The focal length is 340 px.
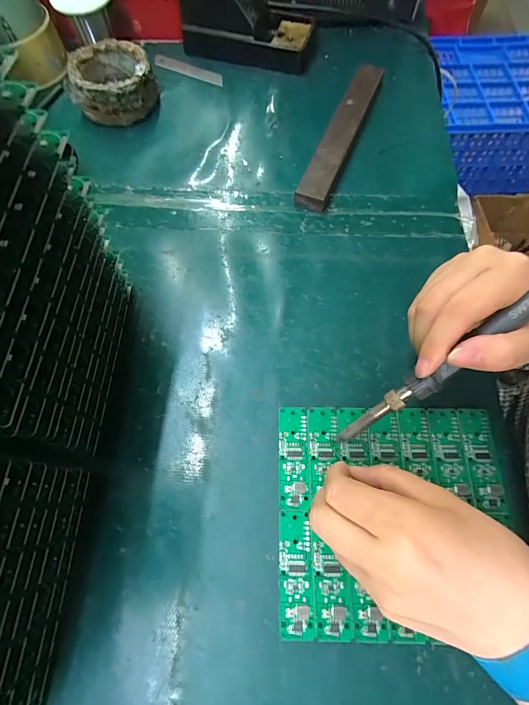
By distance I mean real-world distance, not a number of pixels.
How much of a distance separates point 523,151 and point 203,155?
952mm

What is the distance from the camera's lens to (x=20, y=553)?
18.1 cm

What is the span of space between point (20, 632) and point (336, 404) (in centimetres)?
23.2

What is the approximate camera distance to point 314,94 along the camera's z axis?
15.76 inches

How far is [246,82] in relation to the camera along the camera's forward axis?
404 mm

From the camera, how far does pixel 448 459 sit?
9.33 inches

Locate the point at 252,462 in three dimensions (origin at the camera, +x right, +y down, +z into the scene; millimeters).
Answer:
(-9, 80, 251)

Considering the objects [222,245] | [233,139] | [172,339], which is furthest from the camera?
[233,139]

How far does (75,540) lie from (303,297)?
0.248 m

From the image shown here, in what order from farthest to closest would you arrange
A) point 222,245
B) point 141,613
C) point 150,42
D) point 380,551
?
point 150,42 → point 222,245 → point 141,613 → point 380,551

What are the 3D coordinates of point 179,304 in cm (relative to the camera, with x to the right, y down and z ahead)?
(-7.4, -4.2, 29.8)

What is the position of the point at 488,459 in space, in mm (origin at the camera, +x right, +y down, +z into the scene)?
(154, 74, 236)

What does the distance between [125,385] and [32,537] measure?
112 millimetres

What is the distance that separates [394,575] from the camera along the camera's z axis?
0.155 metres

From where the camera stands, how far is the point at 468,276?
200 mm

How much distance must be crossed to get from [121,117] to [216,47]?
0.148m

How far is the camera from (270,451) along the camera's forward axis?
254mm

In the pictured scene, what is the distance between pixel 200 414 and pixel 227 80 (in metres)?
0.395

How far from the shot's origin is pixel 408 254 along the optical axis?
12.38 inches

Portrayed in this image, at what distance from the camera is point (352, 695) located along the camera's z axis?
0.656ft

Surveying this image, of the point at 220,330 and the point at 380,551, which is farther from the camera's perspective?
the point at 220,330

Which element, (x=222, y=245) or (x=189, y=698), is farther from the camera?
(x=222, y=245)

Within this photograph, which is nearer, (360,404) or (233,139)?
(360,404)
